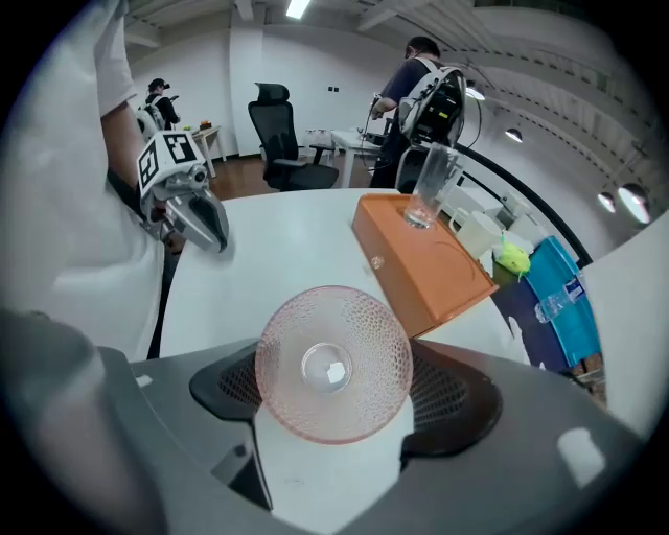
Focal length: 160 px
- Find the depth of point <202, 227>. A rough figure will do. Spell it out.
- One hundred eighty millimetres
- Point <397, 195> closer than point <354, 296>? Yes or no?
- No
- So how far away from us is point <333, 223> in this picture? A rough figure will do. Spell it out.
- Three hundred forty-six millimetres
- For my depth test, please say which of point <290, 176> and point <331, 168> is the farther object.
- Point <331, 168>
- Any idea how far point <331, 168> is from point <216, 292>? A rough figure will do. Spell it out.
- One thousand four hundred forty-five millimetres
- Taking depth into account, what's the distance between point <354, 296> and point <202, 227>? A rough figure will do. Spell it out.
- Two hundred thirty millimetres
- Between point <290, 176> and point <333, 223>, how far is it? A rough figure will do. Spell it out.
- Nine hundred fifty-one millimetres
